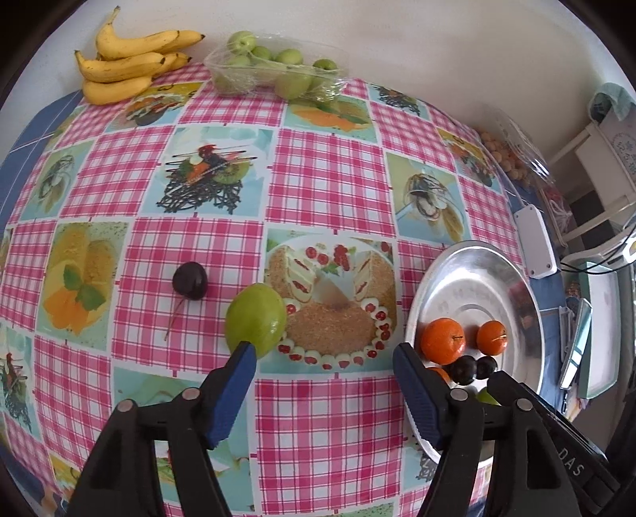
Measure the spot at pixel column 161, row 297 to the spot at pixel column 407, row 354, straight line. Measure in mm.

approx. 171 mm

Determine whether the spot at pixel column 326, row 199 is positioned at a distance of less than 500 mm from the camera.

yes

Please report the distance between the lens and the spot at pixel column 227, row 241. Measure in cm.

approx. 18.1 cm

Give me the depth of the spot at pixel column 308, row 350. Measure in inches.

approx. 6.9 in

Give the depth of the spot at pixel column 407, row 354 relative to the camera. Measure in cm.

approx. 10.1 cm

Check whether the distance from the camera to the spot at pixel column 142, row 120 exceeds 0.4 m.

no

